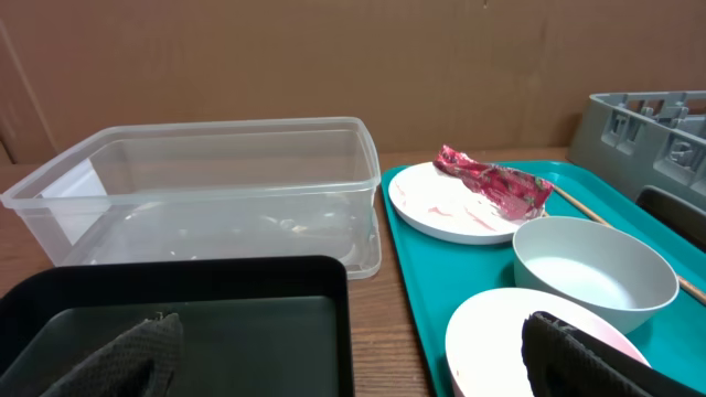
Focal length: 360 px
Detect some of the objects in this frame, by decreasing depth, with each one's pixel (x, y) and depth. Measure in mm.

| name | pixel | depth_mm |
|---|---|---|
| white plate | [435, 203] | 466 |
| gray plastic dish rack | [638, 142] | 460 |
| red patterned cloth | [517, 194] | 407 |
| teal tray | [439, 276] | 351 |
| white bowl | [606, 270] | 335 |
| black tray | [269, 326] | 299 |
| clear plastic container | [290, 186] | 299 |
| white bowl | [483, 335] | 260 |

